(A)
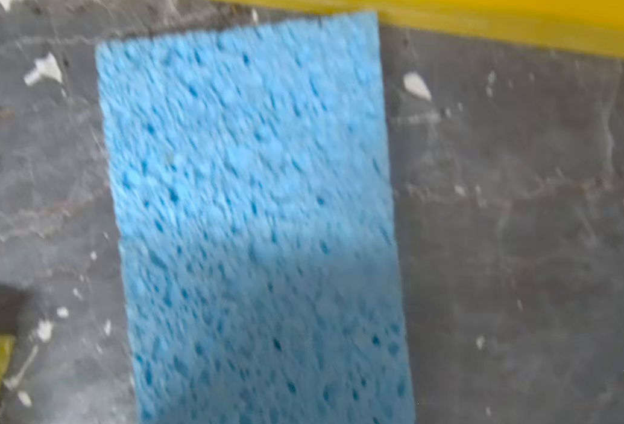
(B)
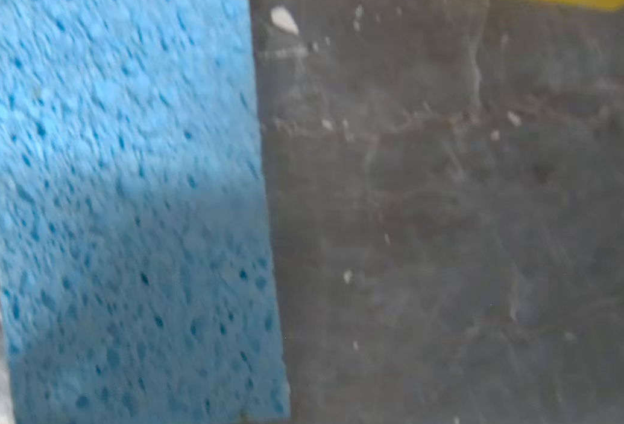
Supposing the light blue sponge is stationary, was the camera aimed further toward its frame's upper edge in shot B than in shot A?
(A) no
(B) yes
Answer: (A) no
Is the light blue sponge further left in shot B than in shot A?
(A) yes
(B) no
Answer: (A) yes
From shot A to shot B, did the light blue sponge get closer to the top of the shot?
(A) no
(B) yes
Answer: (B) yes
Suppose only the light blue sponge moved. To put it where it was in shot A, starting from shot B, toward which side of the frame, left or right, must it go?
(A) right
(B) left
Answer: (A) right
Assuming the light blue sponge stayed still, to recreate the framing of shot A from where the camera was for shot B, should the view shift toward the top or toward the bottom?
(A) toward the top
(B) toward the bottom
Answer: (A) toward the top
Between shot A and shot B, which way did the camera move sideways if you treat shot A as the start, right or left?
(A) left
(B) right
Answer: (B) right
